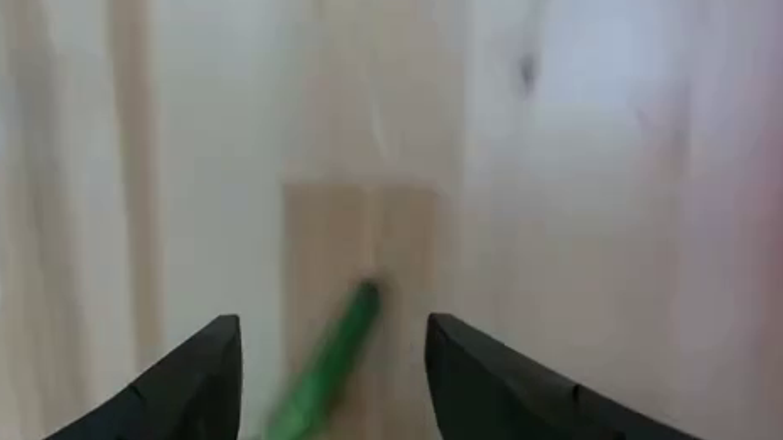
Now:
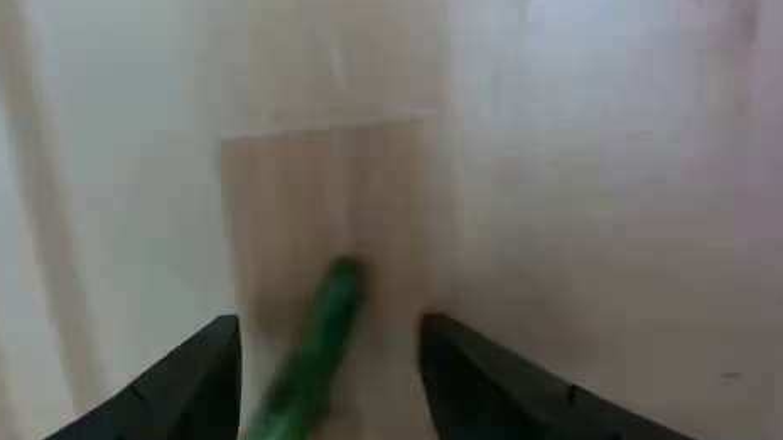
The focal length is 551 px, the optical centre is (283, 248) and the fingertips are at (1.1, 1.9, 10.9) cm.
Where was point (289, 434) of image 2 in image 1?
[312, 411]
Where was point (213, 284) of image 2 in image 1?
[263, 290]
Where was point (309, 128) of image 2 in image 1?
[353, 183]
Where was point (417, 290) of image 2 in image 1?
[422, 309]
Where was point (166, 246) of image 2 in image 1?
[230, 257]
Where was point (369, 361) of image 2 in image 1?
[378, 360]
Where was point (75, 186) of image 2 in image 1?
[166, 201]
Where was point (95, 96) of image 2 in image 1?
[192, 137]
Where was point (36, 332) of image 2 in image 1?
[115, 314]
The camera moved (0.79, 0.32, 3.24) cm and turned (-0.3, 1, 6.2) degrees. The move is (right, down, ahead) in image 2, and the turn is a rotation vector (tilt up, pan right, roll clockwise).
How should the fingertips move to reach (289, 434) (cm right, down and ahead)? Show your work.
Same point in image 1: (312, 411)
Lens distortion: small
Corrected for the turn = (312, 411) rotated by (0.3, -1, -6.2) degrees = (320, 404)
Disparity in x = 320 - 289 = 31 px
Pixels from centre = 320 - 283 = 37 px
Depth = (focal length * move right - pixels from centre * move ahead) / disparity = (551 * 0.79 - 37 * 3.24) / 31 = (435.29 - 119.88) / 31 = 315.41 / 31 = 10.2 cm
Right of the camera = (x - centre x) * depth / focal length = (289 - 283) * 10.2 / 551 = 0.1 cm
Down from the camera = (y - centre y) * depth / focal length = (434 - 248) * 10.2 / 551 = 3.4 cm
Offset = (right, down, depth) - fingertips = (0.1, 3.4, 10.2) - (1.1, 1.9, 10.9) = (-1.0, 1.5, -0.7) cm
Between the fingers? maybe
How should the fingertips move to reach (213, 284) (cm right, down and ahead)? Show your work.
Same point in image 1: (263, 290)
Lens distortion: small
Corrected for the turn = (263, 290) rotated by (0.3, -1, -6.2) degrees = (258, 290)
Disparity in x = 258 - 213 = 45 px
Pixels from centre = 258 - 283 = -25 px
Depth = (focal length * move right - pixels from centre * move ahead) / disparity = (551 * 0.79 - (-25) * 3.24) / 45 = (435.29 - (-81)) / 45 = 516.29 / 45 = 11.5 cm
Right of the camera = (x - centre x) * depth / focal length = (213 - 283) * 11.5 / 551 = -1.5 cm
Down from the camera = (y - centre y) * depth / focal length = (284 - 248) * 11.5 / 551 = 0.8 cm
Offset = (right, down, depth) - fingertips = (-1.5, 0.8, 11.5) - (1.1, 1.9, 10.9) = (-2.6, -1.1, 0.6) cm
Between the fingers? maybe
